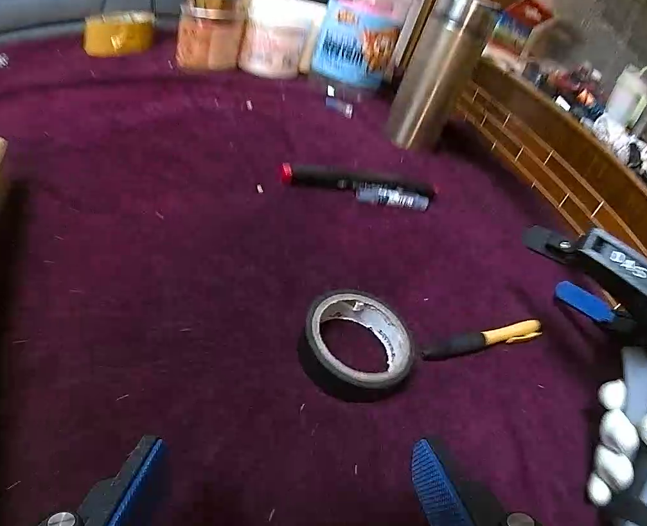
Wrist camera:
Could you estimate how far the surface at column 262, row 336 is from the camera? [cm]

19.0 centimetres

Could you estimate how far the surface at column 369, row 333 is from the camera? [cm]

21.3 centimetres

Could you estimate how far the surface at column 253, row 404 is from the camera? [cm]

16.2 centimetres

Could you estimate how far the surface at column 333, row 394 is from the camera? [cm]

17.7 centimetres

